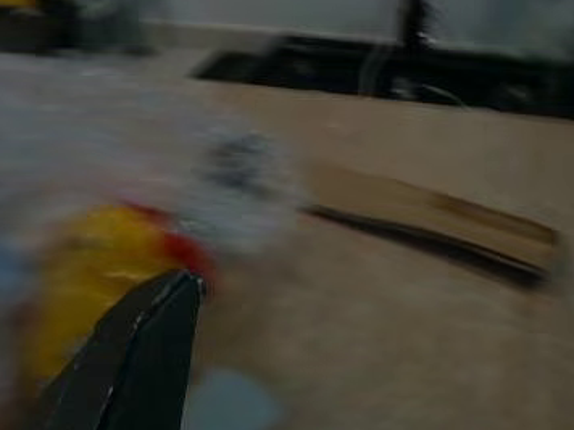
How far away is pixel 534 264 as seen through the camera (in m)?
0.257

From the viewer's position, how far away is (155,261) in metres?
0.222

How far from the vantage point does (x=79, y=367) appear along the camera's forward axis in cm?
7.9

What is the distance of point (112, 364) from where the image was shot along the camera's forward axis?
0.259ft

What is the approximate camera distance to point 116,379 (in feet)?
0.252

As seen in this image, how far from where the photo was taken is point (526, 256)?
26.0cm

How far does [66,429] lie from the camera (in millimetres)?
71

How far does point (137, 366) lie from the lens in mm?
81

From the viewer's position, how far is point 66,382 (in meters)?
0.077
